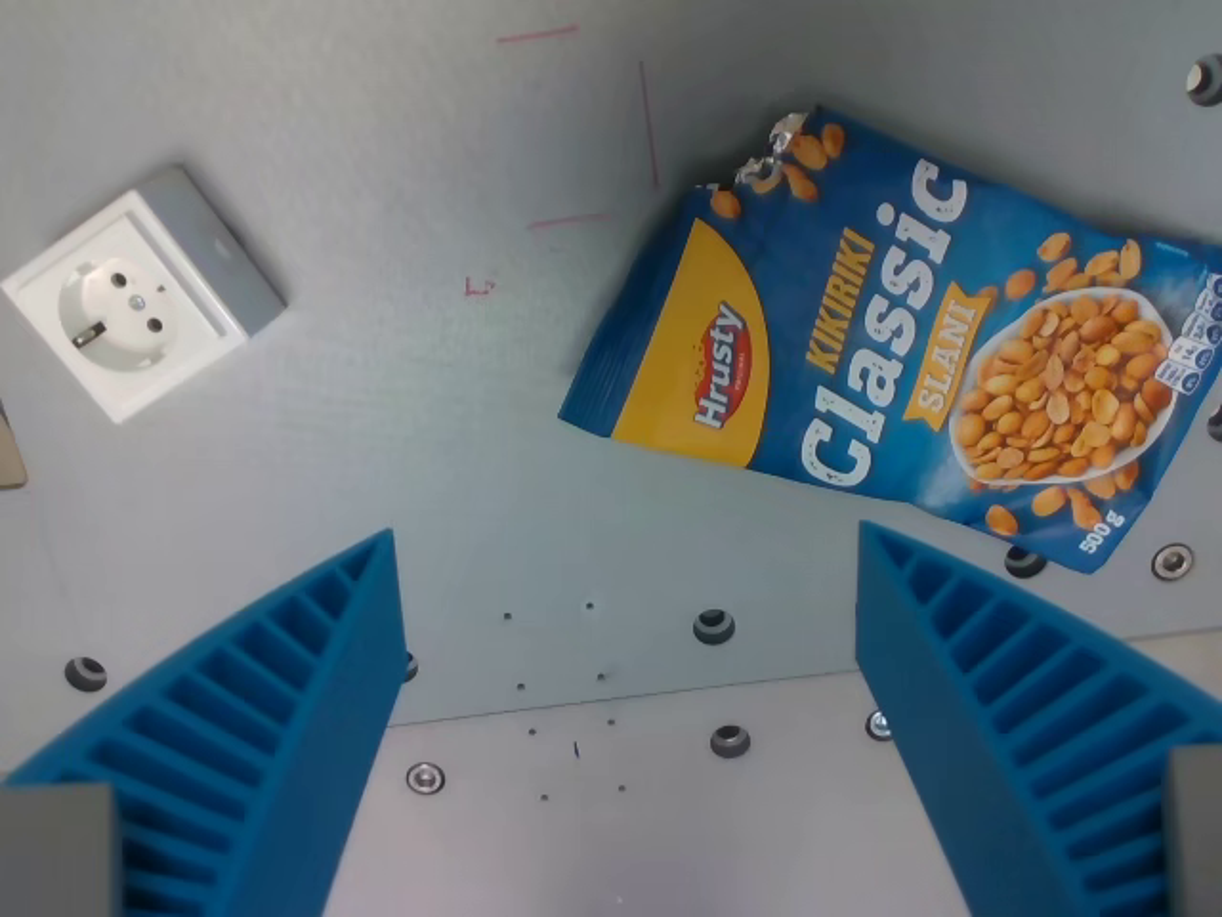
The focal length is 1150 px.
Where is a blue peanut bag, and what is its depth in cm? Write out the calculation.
Pixel: (898, 335)
Edge pixels: (645, 248), (1180, 439)
Span in the image = √((1180 - 645)² + (439 - 248)²) = 568 px
True span ≈ 22.5 cm
Distance = focal length · true span / span in the image = 1150 · 22.5 / 568 = 45.6 cm
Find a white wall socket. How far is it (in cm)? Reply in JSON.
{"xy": [138, 291], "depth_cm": 42.2}
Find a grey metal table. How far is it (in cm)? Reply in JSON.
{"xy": [382, 440], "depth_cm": 47.7}
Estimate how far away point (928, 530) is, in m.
0.50
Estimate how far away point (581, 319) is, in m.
0.46
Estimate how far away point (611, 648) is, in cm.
52.0
